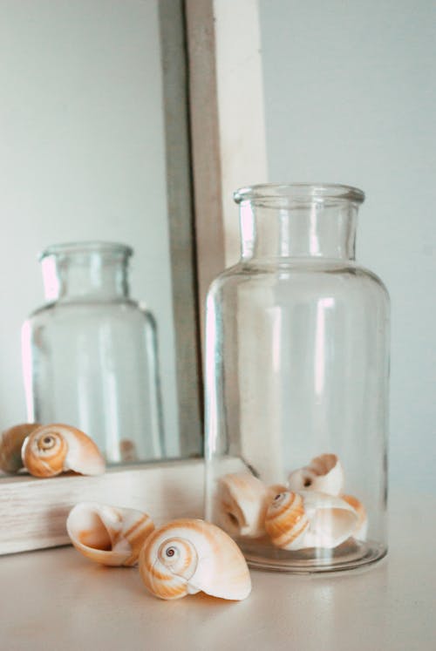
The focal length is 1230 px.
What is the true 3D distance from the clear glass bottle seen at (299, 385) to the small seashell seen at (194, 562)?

About 10.3 cm.

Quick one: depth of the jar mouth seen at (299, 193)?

About 50.2 cm.

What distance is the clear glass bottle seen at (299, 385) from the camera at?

About 51.0 cm.

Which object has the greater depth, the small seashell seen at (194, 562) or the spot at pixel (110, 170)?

The spot at pixel (110, 170).

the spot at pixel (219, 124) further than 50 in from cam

No.

